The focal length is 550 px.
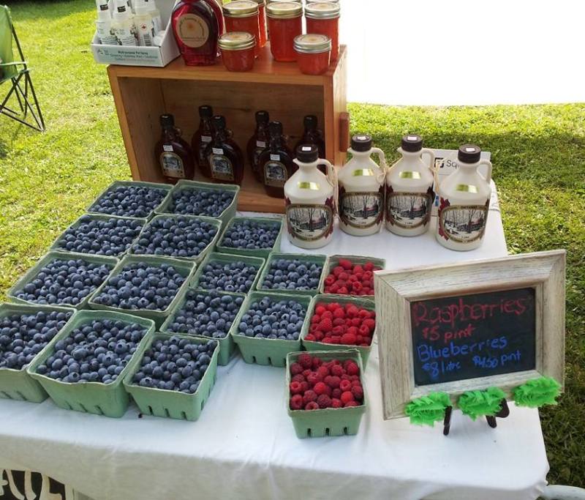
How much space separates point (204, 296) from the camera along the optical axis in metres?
1.27

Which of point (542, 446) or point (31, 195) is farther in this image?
point (31, 195)

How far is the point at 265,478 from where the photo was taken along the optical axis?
101 cm

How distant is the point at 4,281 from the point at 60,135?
1646mm

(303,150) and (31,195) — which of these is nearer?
(303,150)

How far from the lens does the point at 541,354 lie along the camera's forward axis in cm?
99

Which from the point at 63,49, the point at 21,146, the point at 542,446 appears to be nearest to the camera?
the point at 542,446

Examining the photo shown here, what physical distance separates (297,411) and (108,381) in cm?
37

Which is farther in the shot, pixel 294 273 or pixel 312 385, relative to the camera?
pixel 294 273

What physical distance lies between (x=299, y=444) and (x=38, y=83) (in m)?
4.65

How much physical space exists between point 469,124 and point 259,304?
2.82m

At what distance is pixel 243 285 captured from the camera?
4.31 feet

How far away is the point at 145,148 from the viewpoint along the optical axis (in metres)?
1.79

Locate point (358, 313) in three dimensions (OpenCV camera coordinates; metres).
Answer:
(0.14, 0.14, 1.18)

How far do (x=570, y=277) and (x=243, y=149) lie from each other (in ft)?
4.99

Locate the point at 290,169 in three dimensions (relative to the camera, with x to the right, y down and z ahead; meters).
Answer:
(-0.01, -0.25, 1.69)

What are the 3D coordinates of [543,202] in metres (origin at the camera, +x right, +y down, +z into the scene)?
(1.30, -0.25, 2.84)

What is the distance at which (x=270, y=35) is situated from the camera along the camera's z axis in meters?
1.49

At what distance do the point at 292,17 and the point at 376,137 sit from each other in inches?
84.0

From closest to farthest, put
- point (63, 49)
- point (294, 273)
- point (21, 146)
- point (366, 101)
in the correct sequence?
1. point (294, 273)
2. point (366, 101)
3. point (21, 146)
4. point (63, 49)

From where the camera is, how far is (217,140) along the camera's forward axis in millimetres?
1720

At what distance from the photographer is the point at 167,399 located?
103 centimetres

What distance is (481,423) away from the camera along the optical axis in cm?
103
